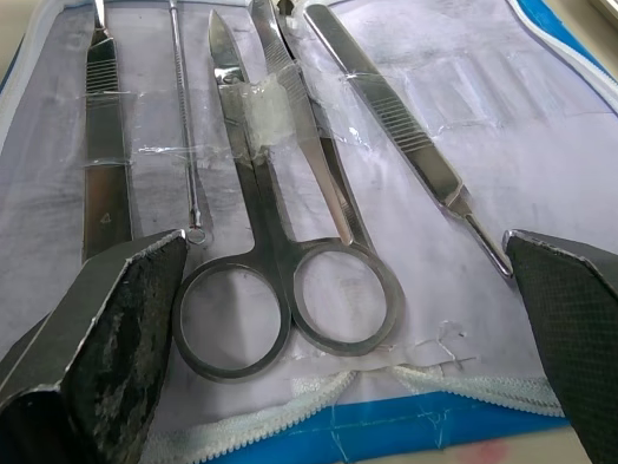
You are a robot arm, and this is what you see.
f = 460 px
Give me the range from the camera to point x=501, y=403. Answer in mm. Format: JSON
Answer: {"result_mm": 84}
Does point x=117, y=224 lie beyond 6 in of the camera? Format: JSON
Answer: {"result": false}
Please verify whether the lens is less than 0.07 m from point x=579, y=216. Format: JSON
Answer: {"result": false}
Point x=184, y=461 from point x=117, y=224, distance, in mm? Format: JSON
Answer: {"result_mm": 52}
